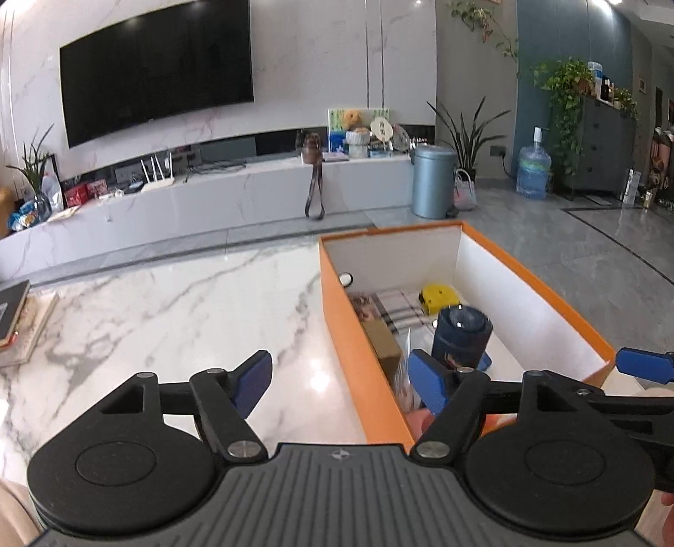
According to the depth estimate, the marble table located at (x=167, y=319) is 42.6 cm from the camera.
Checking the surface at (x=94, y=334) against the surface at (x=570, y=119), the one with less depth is the surface at (x=94, y=334).
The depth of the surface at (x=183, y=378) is 33.4 cm.
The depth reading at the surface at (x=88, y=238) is 146.5 cm.
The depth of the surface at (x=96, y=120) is 129.3 cm.
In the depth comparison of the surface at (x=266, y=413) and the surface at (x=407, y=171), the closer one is the surface at (x=266, y=413).
